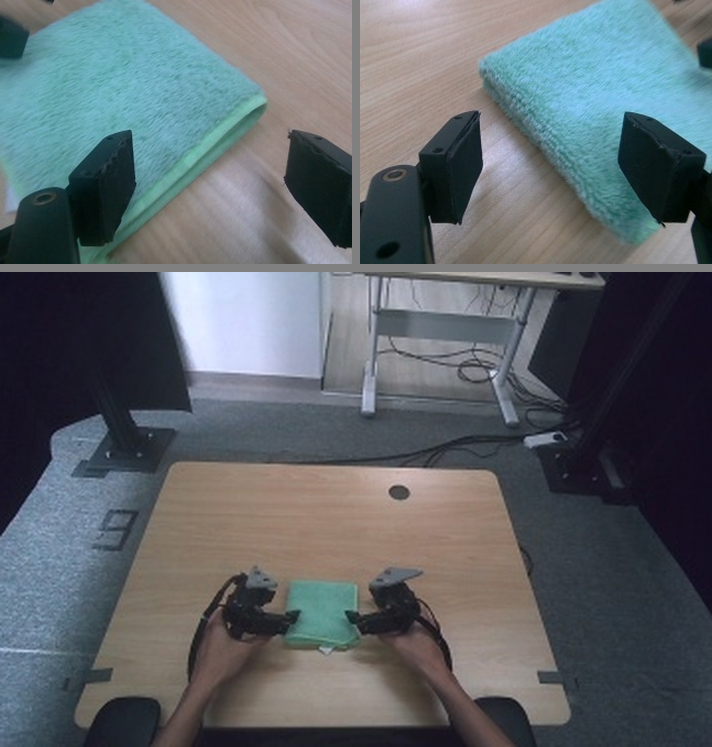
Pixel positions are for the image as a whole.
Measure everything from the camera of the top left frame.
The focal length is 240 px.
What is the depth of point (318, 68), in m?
0.154
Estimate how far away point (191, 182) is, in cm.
12.2
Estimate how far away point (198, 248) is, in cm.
10.7
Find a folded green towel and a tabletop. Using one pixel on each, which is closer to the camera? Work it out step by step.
Folded green towel: at (106, 83), depth ≈ 13.0 cm
Tabletop: at (342, 66), depth ≈ 15.3 cm
Depths: 13.0 < 15.3
Closer to the camera: folded green towel
